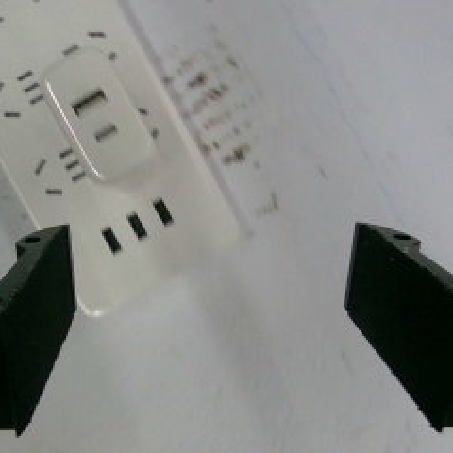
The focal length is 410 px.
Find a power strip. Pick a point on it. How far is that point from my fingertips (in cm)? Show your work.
Where the fingertips would meet: at (199, 249), depth: about 11.2 cm
Power strip: at (46, 61), depth: about 19.5 cm
Ahead = object depth - fingertip depth = 19.5 - 11.2 = 8.3 cm
Right of the fingertips: about -6.7 cm
Down from the fingertips: about -8.5 cm
Straight-line distance = sqrt(ahead^2 + right^2 + down^2) = sqrt(8.3^2 + (-6.7)^2 + (-8.5)^2) = 13.6 cm
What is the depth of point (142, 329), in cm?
22.6
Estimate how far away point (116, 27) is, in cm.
19.5
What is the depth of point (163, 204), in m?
0.195
